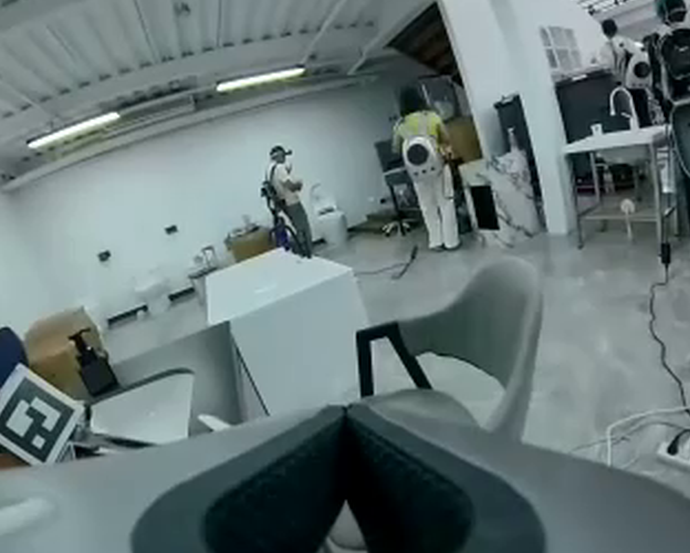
(1) Compute the norm of the vector from the spot at pixel x=239, y=82 to the spot at pixel x=184, y=167.
Options: 7.2 feet | 10.9 feet | 4.8 feet
Solution: 4.8 feet
(2) Relative to the spot at pixel x=255, y=3, how far back does the spot at pixel x=323, y=54 sit?
Options: 3.2 feet | 5.1 feet
Solution: 5.1 feet
(3) Tell me the distance from the viewpoint to the spot at pixel x=239, y=82.
Options: 22.2 feet | 12.0 feet | 6.5 feet
Solution: 12.0 feet
